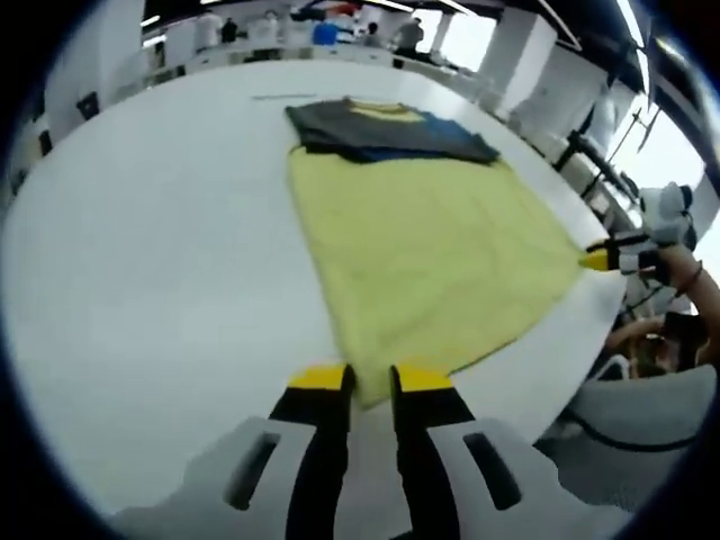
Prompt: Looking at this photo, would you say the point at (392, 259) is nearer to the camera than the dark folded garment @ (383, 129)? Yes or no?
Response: Yes.

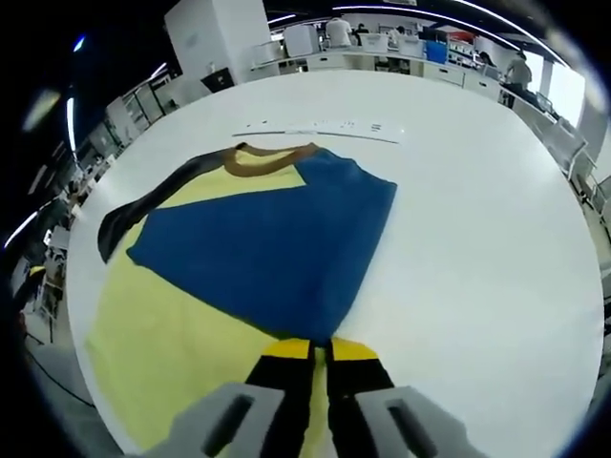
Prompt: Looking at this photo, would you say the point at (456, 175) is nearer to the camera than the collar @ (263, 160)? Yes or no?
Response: Yes.

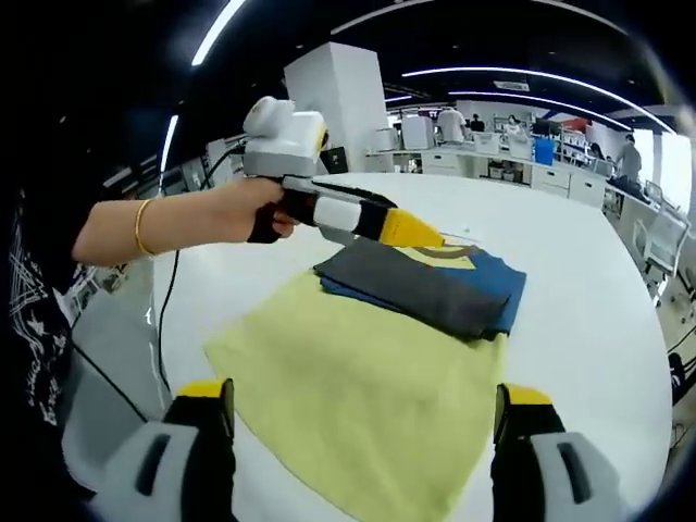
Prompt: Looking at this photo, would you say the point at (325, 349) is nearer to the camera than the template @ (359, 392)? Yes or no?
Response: No.

